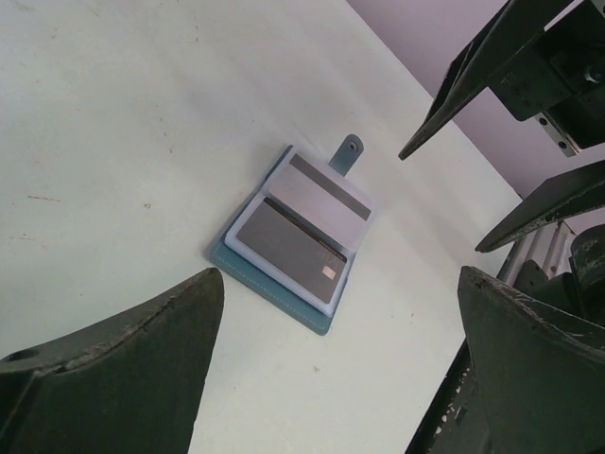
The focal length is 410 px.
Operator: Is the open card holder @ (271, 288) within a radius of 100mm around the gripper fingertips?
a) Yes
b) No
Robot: b
